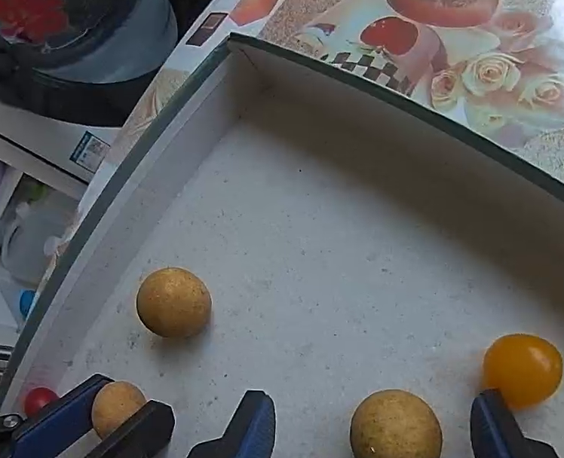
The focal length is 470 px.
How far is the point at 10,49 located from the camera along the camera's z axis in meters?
0.647

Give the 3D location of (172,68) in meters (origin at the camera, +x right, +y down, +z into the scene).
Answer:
(-0.066, -0.093, 0.253)

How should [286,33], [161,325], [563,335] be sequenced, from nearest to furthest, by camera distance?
[563,335] → [161,325] → [286,33]

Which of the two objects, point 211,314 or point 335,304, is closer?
point 335,304

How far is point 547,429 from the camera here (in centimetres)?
10.8

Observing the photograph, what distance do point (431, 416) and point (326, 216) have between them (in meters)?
0.081

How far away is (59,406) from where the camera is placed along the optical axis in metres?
0.154

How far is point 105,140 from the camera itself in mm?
881

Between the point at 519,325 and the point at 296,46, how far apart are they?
0.525 ft

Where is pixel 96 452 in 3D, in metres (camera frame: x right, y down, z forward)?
(-0.063, 0.068, 0.129)

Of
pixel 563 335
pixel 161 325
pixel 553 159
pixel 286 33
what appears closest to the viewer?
pixel 563 335

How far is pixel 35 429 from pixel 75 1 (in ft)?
1.746

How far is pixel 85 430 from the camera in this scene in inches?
6.42

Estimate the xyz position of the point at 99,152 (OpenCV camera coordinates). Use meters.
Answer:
(-0.375, -0.160, 0.885)

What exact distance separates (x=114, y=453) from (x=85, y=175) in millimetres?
865

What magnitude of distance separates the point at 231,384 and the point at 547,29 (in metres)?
0.188

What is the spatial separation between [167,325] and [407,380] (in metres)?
0.085

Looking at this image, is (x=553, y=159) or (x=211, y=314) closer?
(x=553, y=159)

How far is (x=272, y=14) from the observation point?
229 mm

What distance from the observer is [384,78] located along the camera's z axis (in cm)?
18.2

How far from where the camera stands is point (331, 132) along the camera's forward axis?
178 millimetres

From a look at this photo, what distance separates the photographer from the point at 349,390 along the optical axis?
0.139m

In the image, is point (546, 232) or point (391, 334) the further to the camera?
point (391, 334)
